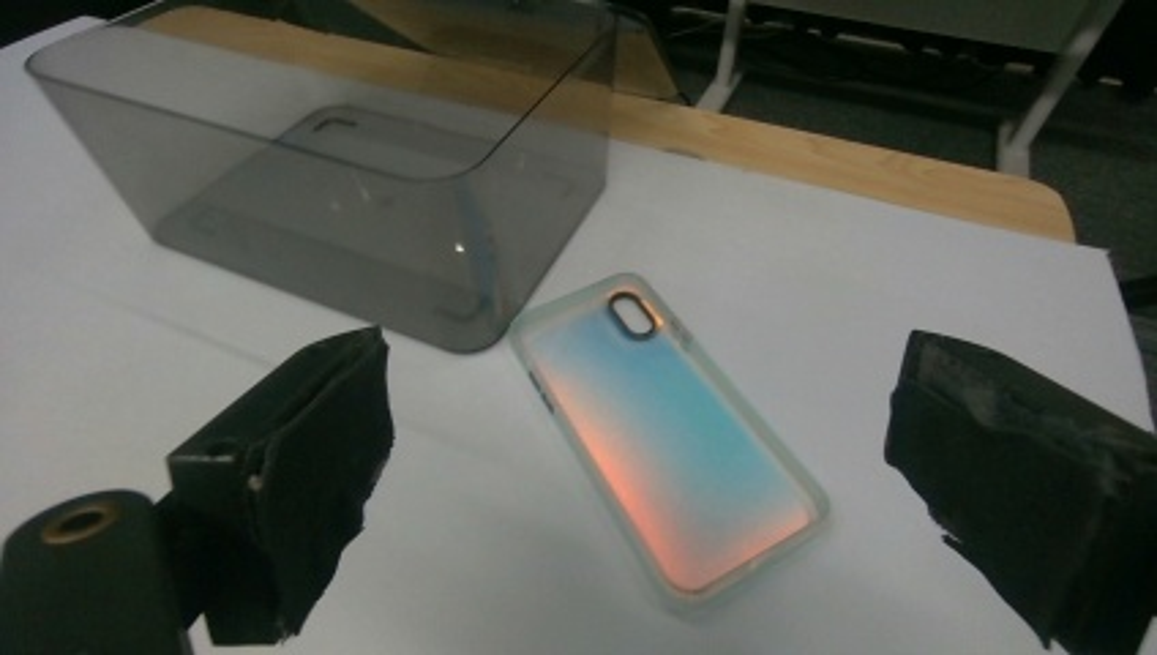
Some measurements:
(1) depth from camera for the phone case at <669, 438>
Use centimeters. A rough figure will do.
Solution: 25
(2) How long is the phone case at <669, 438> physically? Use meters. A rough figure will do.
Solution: 0.15
